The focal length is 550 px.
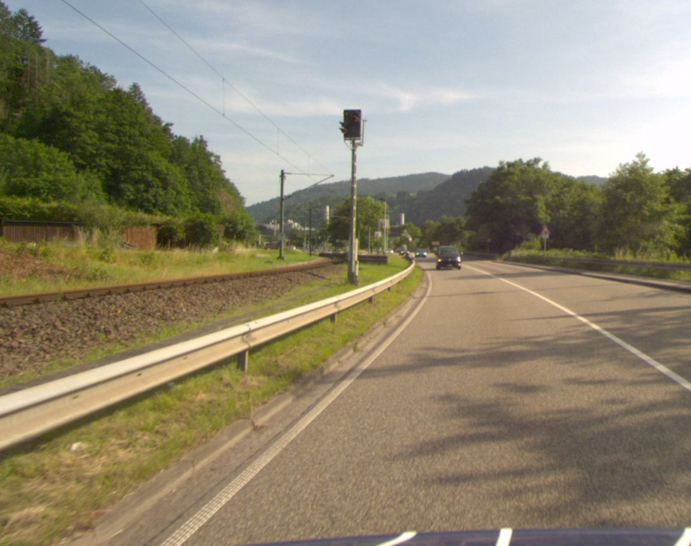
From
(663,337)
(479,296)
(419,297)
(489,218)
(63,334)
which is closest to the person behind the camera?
(663,337)

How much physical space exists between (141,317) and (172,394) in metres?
6.40

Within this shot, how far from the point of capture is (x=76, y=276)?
2101cm

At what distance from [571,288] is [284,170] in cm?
3267

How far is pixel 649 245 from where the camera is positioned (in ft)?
90.5

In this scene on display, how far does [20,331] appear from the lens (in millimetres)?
9089

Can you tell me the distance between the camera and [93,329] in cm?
1001

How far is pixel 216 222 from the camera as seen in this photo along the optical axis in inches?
2053

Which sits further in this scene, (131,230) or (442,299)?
(131,230)

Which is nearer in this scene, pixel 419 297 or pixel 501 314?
pixel 501 314

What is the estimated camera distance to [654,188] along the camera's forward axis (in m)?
28.8

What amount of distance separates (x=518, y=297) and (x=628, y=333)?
7810mm

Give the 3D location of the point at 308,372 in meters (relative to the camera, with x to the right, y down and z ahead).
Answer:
(-0.37, 1.33, 7.84)

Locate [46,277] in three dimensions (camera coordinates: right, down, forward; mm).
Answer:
(-8341, 89, 19774)

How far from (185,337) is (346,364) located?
3.15 meters

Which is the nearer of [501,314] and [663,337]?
[663,337]

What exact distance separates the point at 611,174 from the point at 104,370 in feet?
105

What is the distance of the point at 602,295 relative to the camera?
1547 cm

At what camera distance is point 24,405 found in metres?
6.00

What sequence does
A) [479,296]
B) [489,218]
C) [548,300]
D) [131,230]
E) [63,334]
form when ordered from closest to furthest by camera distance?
[63,334]
[548,300]
[479,296]
[131,230]
[489,218]

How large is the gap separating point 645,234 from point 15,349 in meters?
31.8

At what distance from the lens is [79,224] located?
43.9 meters

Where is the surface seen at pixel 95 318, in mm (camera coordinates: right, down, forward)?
(-3761, 719, 10529)
